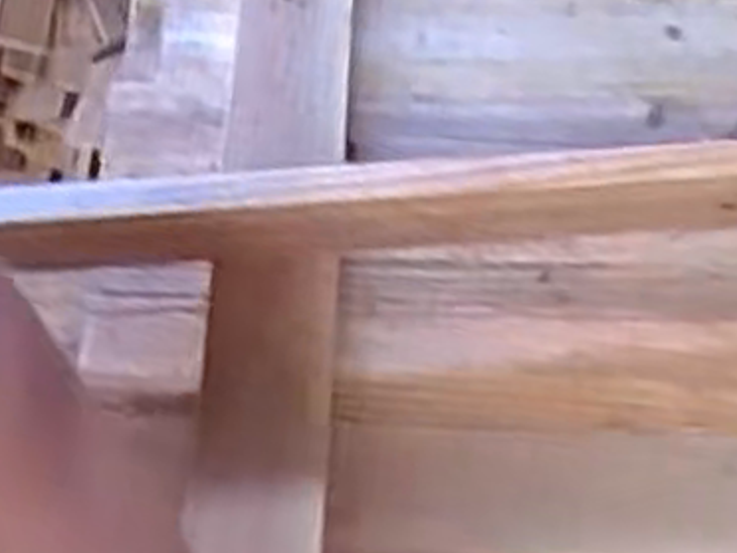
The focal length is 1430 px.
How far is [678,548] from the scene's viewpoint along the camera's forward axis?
0.570m

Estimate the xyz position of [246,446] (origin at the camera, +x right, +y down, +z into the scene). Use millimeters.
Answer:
(-50, 69, 587)

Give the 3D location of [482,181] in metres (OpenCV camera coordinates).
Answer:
(0.043, -0.036, 0.544)

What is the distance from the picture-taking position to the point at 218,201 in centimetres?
54.1

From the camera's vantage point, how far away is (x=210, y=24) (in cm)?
66.3

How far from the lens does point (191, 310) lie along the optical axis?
613 mm

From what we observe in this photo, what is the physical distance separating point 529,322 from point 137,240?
0.550 ft

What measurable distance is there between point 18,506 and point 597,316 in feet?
0.983

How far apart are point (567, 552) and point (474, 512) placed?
0.038m

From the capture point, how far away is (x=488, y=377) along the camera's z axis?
23.50 inches

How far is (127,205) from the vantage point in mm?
540

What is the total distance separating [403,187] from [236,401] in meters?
0.117

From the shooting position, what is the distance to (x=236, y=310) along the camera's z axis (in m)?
0.586

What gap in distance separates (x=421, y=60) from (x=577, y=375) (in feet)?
0.526

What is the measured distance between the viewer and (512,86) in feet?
2.116

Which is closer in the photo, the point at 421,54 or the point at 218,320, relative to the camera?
the point at 218,320

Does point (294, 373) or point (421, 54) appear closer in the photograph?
point (294, 373)

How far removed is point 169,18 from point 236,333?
0.555 feet

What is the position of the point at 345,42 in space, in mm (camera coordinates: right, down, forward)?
(-10, -104, 630)

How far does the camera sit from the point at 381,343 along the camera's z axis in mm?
603
